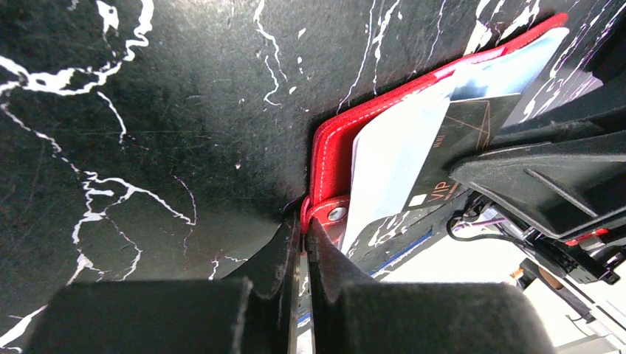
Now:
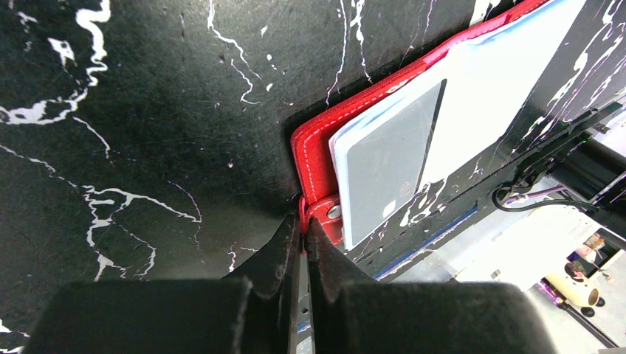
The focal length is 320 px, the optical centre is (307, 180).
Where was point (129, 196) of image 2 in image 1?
[131, 189]
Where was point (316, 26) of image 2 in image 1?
[345, 37]
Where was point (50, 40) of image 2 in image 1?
[98, 3]
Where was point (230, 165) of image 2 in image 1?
[238, 166]
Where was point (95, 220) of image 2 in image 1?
[88, 212]
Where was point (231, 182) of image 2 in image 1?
[233, 184]
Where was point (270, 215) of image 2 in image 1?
[261, 224]
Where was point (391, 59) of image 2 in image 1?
[397, 80]
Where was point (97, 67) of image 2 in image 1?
[137, 41]
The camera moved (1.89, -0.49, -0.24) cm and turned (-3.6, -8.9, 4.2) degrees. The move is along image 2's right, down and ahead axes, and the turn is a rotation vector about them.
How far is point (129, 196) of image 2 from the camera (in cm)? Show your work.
In image 1: (131, 189)
Lens distortion: small
Corrected for the turn = (131, 189) rotated by (3.6, 8.9, -4.2) degrees = (192, 179)
Disparity in x = 192 - 129 = 63 px
Pixels from centre = 192 - 307 = -115 px
Depth = (focal length × move right - pixels from centre × move ahead) / disparity = (320 × 1.89 - (-115) × (-0.24)) / 63 = (604.8 - 27.6) / 63 = 577.2 / 63 = 9.2 cm
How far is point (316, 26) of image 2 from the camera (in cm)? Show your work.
In image 1: (345, 37)
Lens distortion: small
Corrected for the turn = (345, 37) rotated by (3.6, 8.9, -4.2) degrees = (387, 3)
Disparity in x = 387 - 316 = 71 px
Pixels from centre = 387 - 307 = 80 px
Depth = (focal length × move right - pixels from centre × move ahead) / disparity = (320 × 1.89 - 80 × (-0.24)) / 71 = (604.8 - (-19.2)) / 71 = 624 / 71 = 8.8 cm
